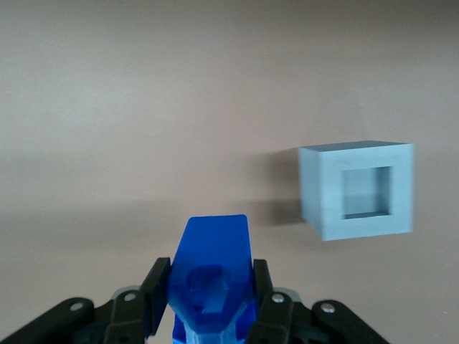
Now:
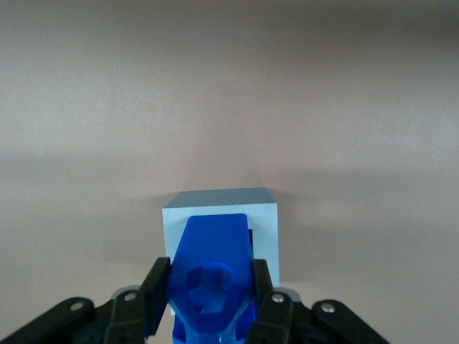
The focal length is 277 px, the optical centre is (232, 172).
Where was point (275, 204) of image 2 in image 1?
[411, 144]
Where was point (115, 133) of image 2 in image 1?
[243, 98]
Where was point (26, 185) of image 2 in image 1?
[164, 147]
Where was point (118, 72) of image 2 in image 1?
[246, 44]
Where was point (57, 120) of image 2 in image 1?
[191, 88]
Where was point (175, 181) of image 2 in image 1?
[295, 138]
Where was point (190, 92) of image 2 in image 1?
[308, 60]
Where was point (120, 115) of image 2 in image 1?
[247, 82]
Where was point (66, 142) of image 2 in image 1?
[200, 107]
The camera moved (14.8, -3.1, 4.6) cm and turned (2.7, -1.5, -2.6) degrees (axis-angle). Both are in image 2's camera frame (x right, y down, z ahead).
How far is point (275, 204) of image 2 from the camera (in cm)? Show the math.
Same point in image 1: (411, 144)
Lens distortion: small
Without the rotation = (411, 144) rotated by (-2.7, 1.5, 2.6) degrees = (422, 165)
Shift in x = 422 - 275 = 147 px
Pixels from centre = 422 - 232 = 190 px
Depth = (focal length * move right - pixels from centre * move ahead) / shift = (277 * 14.8 - 190 * 4.6) / 147 = (4099.6 - 874) / 147 = 3225.6 / 147 = 21.9 cm
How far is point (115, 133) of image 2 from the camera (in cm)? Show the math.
Same point in image 1: (243, 98)
Lens distortion: small
Without the rotation = (243, 98) rotated by (-2.7, 1.5, 2.6) degrees = (253, 112)
Shift in x = 253 - 115 = 138 px
Pixels from centre = 253 - 232 = 21 px
Depth = (focal length * move right - pixels from centre * move ahead) / shift = (277 * 14.8 - 21 * 4.6) / 138 = (4099.6 - 96.6) / 138 = 4003 / 138 = 29.0 cm
